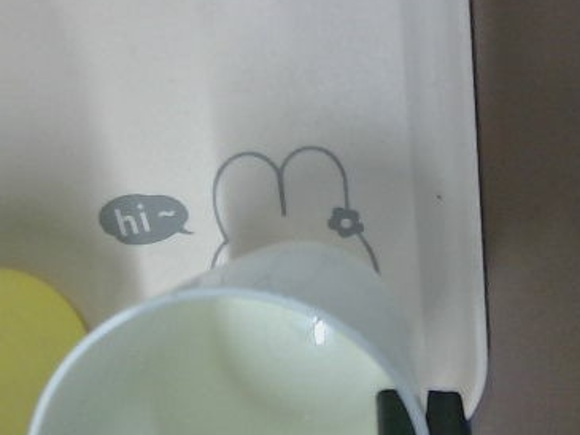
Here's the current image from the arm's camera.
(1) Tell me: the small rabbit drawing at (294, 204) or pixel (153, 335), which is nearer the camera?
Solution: pixel (153, 335)
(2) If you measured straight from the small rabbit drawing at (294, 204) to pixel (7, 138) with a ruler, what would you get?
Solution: 0.090 meters
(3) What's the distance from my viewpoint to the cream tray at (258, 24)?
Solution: 0.213 meters
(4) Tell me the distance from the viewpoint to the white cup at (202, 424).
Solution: 0.208 meters
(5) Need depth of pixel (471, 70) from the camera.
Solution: 0.205 meters
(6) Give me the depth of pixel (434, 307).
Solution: 0.227 meters
